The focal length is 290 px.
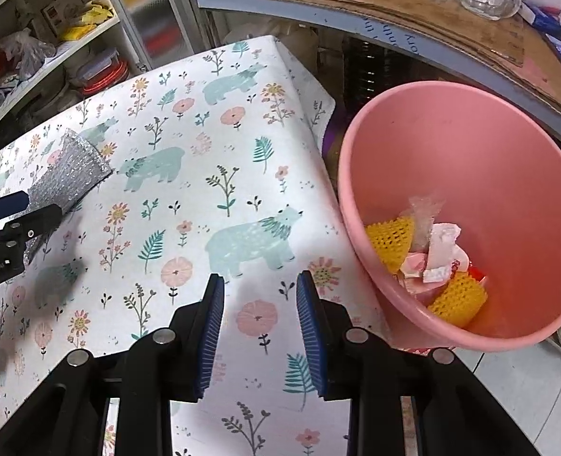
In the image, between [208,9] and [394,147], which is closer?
[394,147]

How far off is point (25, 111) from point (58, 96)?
194 millimetres

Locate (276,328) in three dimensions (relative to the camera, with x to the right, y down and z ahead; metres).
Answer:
(-0.002, 0.055, 0.154)

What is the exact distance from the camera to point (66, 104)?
851 millimetres

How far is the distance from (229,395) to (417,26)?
1.202 feet

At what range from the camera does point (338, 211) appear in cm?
17.9

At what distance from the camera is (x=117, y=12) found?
626 mm

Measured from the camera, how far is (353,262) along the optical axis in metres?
0.159

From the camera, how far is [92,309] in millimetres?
171

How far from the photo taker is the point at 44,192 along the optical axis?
0.727 ft

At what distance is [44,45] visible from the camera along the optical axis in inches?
23.17

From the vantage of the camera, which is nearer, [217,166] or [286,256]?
[286,256]

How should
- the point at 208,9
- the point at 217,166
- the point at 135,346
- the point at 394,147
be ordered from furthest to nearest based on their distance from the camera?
1. the point at 208,9
2. the point at 394,147
3. the point at 217,166
4. the point at 135,346

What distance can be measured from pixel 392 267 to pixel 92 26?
1.089m

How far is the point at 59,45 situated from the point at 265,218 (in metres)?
1.139

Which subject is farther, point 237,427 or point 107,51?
point 107,51

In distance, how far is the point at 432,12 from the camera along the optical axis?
232 mm

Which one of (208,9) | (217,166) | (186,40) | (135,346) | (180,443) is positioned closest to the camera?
(135,346)

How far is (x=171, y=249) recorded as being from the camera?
7.36 inches

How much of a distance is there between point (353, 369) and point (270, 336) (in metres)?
0.085

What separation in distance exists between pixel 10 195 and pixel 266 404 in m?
0.260

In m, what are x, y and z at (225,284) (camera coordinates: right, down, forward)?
(-0.032, 0.034, 0.170)

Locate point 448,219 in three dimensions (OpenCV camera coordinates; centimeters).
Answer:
(20.5, -0.6, 31.5)
